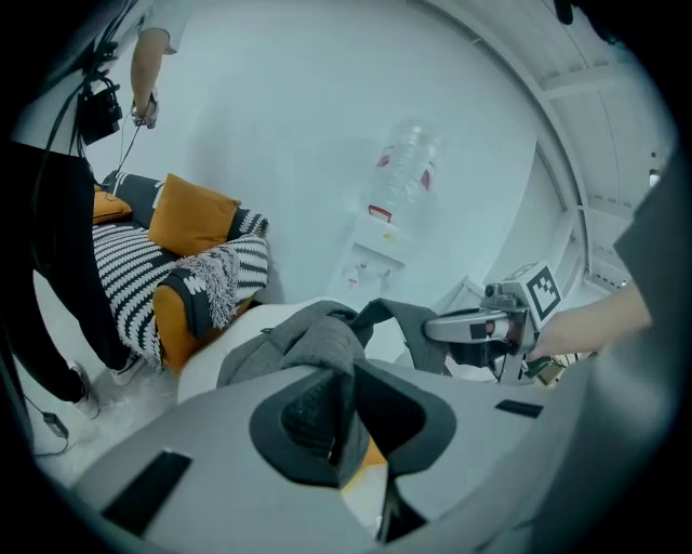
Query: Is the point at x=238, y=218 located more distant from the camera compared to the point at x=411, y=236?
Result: Yes
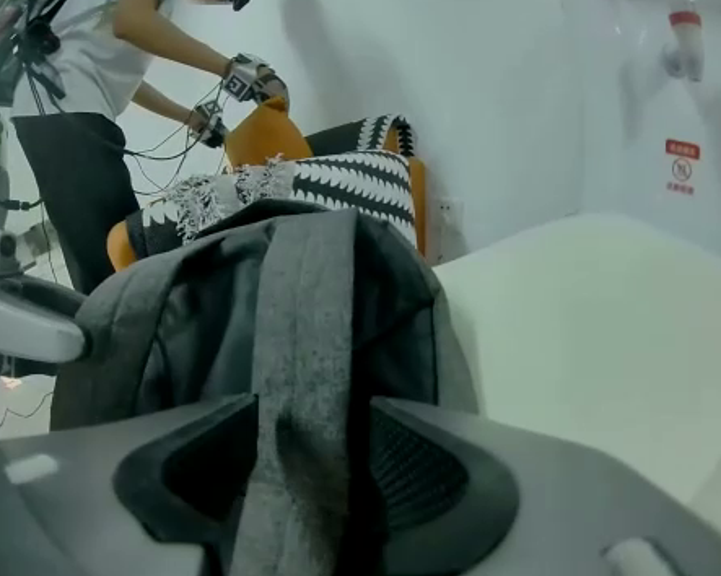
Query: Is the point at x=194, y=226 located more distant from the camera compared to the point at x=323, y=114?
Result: No
